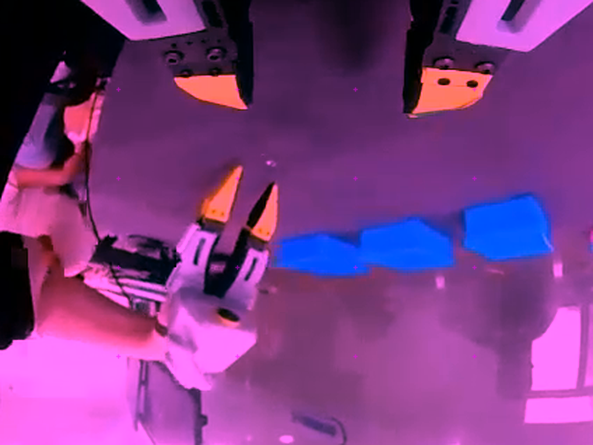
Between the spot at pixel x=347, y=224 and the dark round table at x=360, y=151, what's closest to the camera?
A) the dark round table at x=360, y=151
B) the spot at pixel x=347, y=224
A
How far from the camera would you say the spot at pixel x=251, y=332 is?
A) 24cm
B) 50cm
A
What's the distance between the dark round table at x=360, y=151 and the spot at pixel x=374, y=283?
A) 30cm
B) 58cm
B
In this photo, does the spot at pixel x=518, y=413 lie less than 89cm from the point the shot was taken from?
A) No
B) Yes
B
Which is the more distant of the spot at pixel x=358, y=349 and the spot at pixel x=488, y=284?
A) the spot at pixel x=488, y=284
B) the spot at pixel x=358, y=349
B
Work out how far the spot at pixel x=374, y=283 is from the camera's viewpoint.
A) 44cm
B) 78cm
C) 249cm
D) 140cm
B
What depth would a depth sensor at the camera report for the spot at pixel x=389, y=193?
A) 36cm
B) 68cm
A
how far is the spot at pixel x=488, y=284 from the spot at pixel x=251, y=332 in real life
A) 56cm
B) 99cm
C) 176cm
A
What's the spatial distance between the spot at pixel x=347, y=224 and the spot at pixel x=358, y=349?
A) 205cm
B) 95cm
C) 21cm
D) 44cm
D
